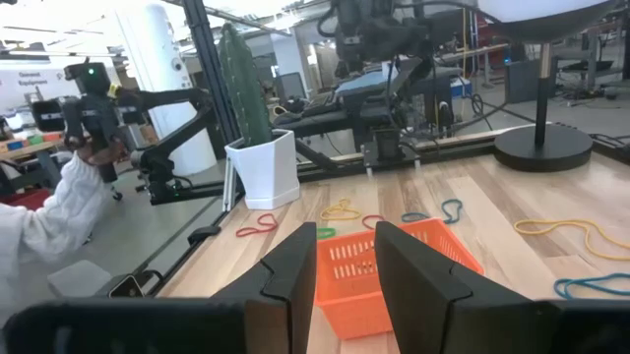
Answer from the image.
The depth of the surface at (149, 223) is 284 centimeters.
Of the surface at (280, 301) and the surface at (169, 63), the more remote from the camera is the surface at (169, 63).
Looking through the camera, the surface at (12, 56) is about 397 centimeters away.
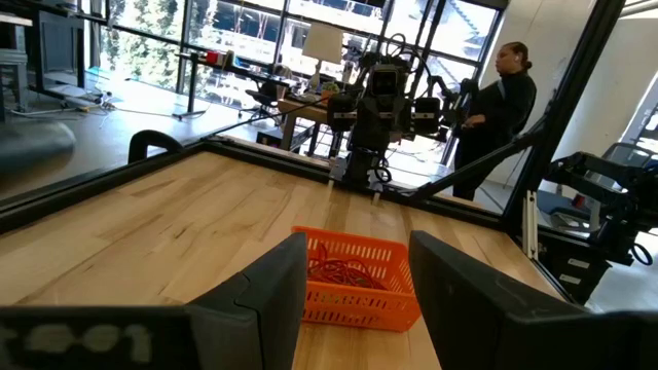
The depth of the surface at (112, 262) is 35 centimeters.
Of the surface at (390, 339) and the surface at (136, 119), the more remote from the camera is the surface at (136, 119).
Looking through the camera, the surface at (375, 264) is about 44 centimeters away.
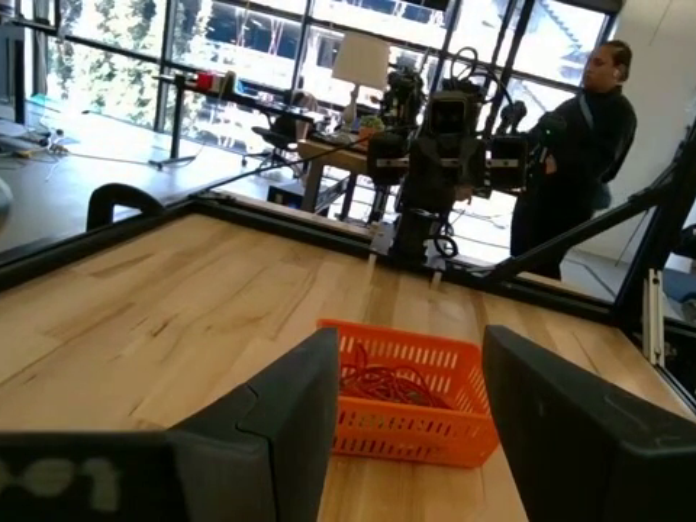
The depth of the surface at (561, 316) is 72 centimeters.
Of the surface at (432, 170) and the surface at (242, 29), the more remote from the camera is the surface at (242, 29).
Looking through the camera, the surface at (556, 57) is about 403 centimeters away.
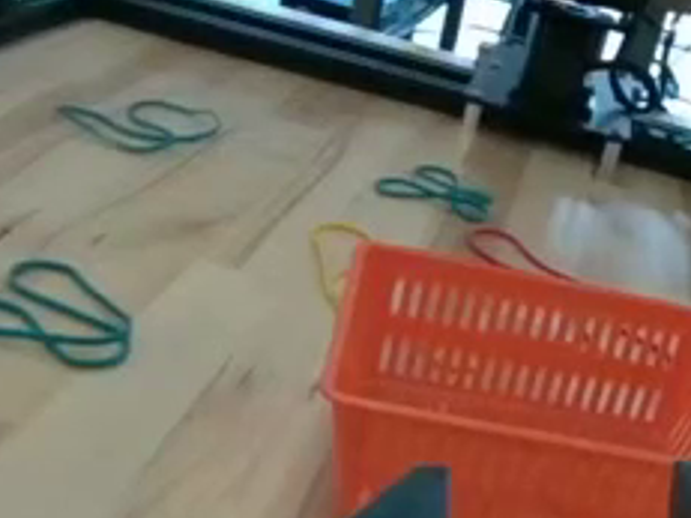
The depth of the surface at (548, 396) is 39 centimeters.
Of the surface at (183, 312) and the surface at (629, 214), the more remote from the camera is the surface at (629, 214).
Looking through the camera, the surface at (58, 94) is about 63 centimeters away.
